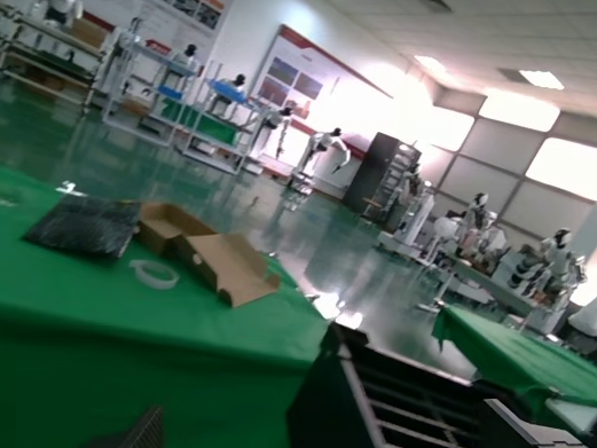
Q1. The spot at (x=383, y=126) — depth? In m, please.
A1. 9.39

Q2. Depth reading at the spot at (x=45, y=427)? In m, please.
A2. 0.70

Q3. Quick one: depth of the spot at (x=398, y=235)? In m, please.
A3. 7.44

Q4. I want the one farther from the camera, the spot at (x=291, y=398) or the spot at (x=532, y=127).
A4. spot at (x=532, y=127)

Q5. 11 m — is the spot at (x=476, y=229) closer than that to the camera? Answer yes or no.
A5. Yes

